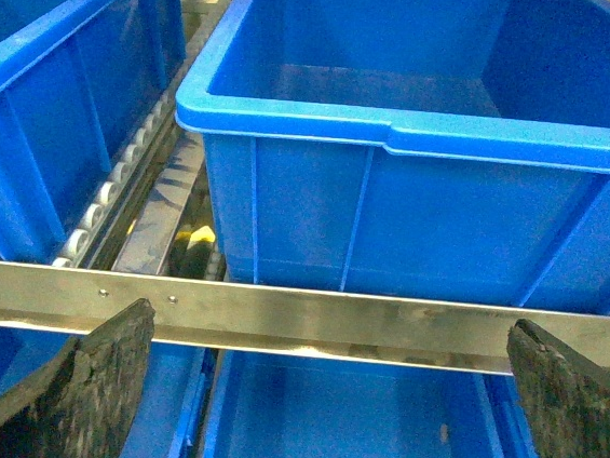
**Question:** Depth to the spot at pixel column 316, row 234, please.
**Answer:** approx. 29.0 cm

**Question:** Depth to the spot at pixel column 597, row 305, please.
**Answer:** approx. 32.2 cm

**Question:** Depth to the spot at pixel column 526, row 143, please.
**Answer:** approx. 21.0 cm

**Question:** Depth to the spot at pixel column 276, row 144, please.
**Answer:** approx. 23.5 cm

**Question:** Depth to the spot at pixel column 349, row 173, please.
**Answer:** approx. 24.5 cm

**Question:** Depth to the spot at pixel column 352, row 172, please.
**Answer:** approx. 24.4 cm

